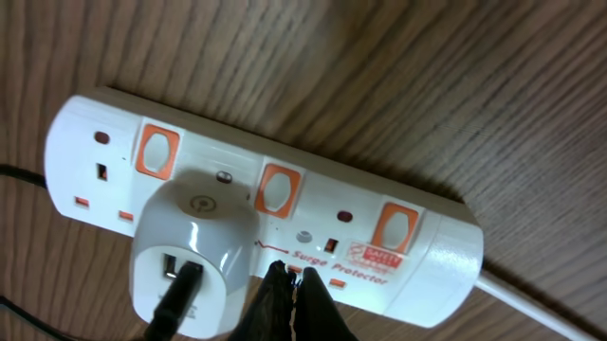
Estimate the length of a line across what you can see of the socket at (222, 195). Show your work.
Actual span ≈ 20.0 cm
Edge pixels: (46, 137), (475, 280)
Apparent span = √((475 − 46)² + (280 − 137)²) = 452 px
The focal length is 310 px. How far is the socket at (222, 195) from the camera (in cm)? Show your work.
Distance = focal length × actual span / apparent span = 310 × 20.0 / 452 = 13.7 cm
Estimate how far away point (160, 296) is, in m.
0.12
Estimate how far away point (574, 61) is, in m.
0.12
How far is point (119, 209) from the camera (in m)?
0.14
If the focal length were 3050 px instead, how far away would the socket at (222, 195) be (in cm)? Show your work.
Distance = focal length × actual span / apparent span = 3050 × 20.0 / 452 = 135.0 cm
